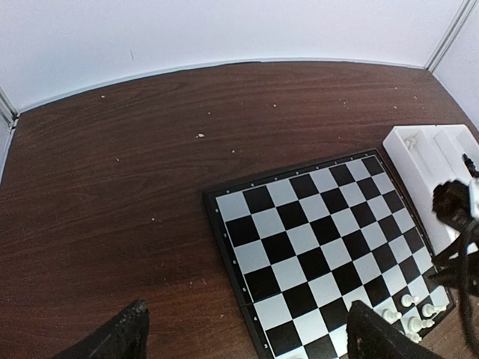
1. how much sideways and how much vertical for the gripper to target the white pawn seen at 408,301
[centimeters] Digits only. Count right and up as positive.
(20.2, -14.7)
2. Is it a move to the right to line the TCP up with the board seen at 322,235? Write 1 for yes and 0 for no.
1
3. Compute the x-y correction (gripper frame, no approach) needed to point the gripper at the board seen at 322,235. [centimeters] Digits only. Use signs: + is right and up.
(8.7, -8.4)
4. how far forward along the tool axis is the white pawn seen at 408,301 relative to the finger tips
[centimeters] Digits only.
10.7
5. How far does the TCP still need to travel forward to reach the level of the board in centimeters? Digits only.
17.4
